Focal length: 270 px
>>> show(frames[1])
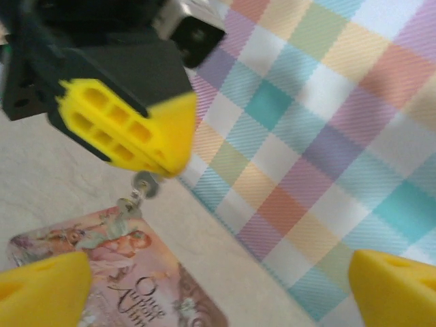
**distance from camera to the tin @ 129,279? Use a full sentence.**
Seen from the camera, the tin @ 129,279 lies at a depth of 33.9 centimeters.

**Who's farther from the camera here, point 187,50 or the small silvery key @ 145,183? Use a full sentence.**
Comparing the small silvery key @ 145,183 and point 187,50, the more distant object is point 187,50.

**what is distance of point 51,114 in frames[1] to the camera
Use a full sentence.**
Along the camera's viewing axis, point 51,114 in frames[1] is 12.7 centimeters out.

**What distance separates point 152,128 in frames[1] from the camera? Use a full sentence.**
Point 152,128 in frames[1] appears at a camera distance of 11.7 centimeters.

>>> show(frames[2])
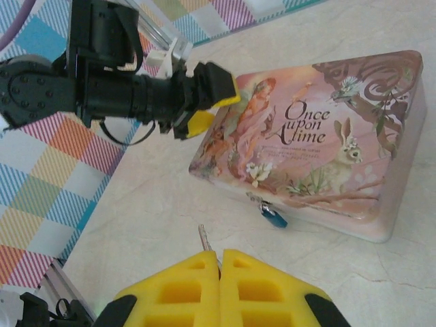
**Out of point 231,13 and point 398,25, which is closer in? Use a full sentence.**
Between point 231,13 and point 398,25, the one more in the foreground is point 398,25.

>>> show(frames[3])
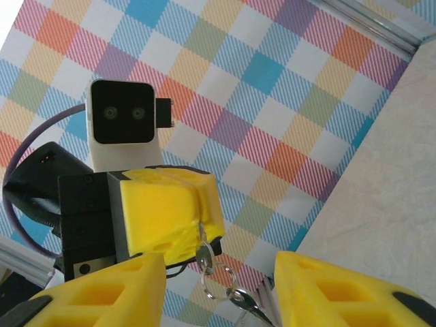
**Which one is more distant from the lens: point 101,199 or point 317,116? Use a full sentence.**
Of the pair point 101,199 and point 317,116, the one farther out is point 317,116.

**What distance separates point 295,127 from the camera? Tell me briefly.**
Looking through the camera, point 295,127 is about 72.4 centimeters away.

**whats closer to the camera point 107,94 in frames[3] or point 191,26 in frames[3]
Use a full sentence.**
In the depth comparison of point 107,94 in frames[3] and point 191,26 in frames[3], the closer one is point 107,94 in frames[3].

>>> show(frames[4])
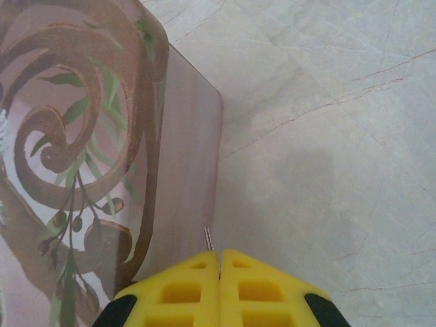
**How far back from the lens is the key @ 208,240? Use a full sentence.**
The distance from the camera to the key @ 208,240 is 13.4 centimeters.

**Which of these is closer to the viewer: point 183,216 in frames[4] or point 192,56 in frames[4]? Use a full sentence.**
Checking point 183,216 in frames[4] against point 192,56 in frames[4], the one with less depth is point 183,216 in frames[4].

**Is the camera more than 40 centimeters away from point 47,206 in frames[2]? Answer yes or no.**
Yes

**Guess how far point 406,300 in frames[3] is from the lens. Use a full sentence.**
The estimated depth of point 406,300 in frames[3] from the camera is 6.1 centimeters.

